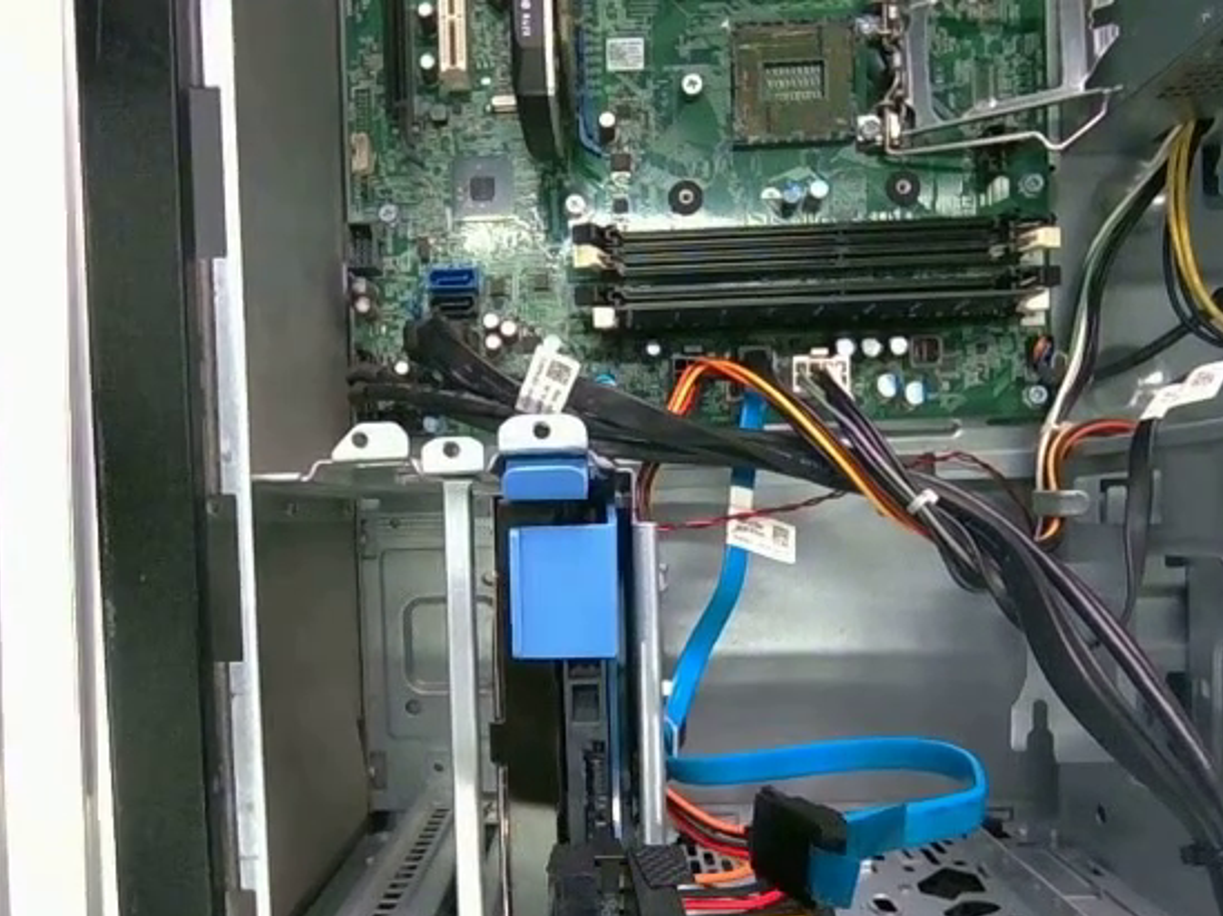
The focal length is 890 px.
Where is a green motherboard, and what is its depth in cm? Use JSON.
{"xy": [718, 110], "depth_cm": 31.0}
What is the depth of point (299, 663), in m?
0.258
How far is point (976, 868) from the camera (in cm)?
29.3
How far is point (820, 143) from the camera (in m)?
0.307
